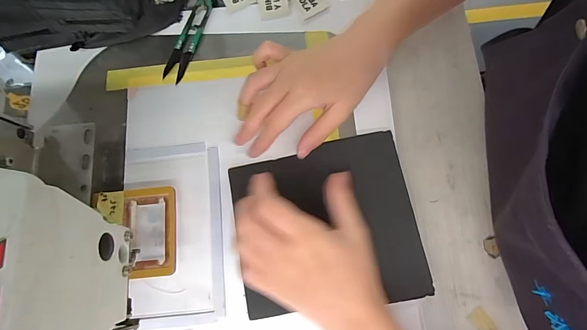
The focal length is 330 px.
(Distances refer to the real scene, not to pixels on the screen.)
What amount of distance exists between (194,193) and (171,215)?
0.034m

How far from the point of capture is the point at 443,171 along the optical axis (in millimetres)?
341

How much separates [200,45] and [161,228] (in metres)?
0.200

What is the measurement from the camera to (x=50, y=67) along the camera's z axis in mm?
379

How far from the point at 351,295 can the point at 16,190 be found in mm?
206

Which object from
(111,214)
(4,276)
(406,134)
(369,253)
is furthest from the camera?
(406,134)

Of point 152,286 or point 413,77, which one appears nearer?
point 152,286

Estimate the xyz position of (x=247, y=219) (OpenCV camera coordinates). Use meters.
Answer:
(-0.034, 0.040, 0.247)

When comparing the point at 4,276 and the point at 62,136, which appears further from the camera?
the point at 62,136

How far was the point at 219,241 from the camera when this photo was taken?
325 mm

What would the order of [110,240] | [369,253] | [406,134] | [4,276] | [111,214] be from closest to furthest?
1. [4,276]
2. [110,240]
3. [369,253]
4. [111,214]
5. [406,134]

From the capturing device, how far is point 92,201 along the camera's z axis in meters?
0.315

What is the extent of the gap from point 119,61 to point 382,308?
363mm

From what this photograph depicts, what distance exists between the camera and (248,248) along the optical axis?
249mm

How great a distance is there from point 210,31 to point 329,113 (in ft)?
0.596

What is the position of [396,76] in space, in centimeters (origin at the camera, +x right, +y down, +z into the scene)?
(11.2, -9.6, 35.8)

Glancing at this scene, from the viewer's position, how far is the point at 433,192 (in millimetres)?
338

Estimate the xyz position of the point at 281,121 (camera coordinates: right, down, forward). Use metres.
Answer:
(-0.011, -0.038, 0.293)

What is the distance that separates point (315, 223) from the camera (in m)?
0.247

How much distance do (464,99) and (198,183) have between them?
293mm

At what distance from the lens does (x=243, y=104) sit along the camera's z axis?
0.312 m

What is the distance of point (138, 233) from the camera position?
33.1 cm

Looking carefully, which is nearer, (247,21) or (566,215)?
(566,215)
